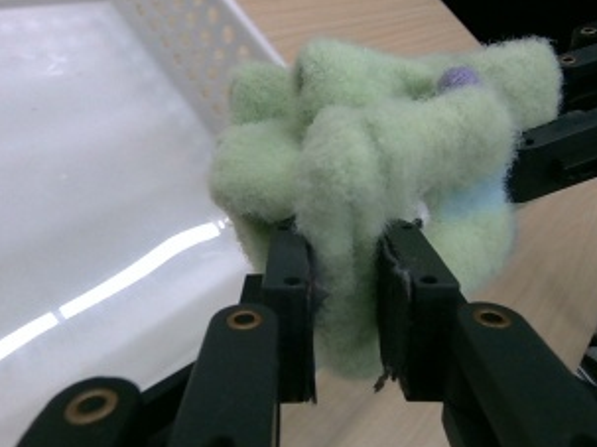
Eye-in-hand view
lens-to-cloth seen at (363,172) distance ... 85mm.
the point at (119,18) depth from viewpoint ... 304mm.
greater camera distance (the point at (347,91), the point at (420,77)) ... The point at (420,77).
